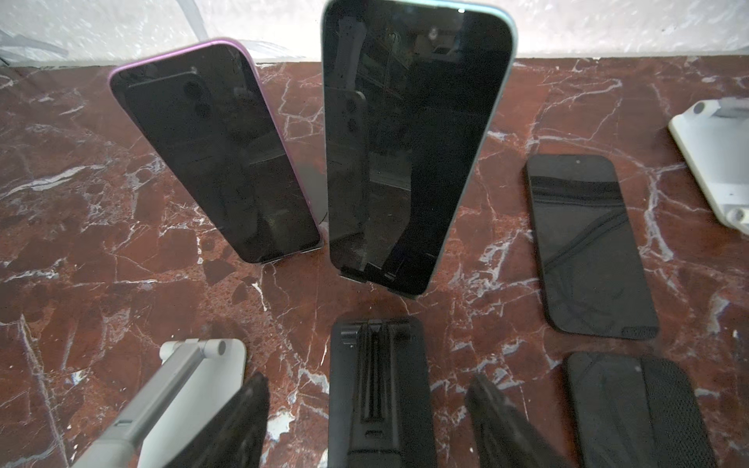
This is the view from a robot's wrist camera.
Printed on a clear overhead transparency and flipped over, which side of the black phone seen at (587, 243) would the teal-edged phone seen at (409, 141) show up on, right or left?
right
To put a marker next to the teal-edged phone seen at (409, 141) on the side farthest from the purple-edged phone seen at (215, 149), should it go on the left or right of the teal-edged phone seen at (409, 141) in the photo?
right
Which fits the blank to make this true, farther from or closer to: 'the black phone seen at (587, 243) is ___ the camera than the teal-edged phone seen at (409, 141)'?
farther from
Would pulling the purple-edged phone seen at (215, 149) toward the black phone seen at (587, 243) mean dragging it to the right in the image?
yes
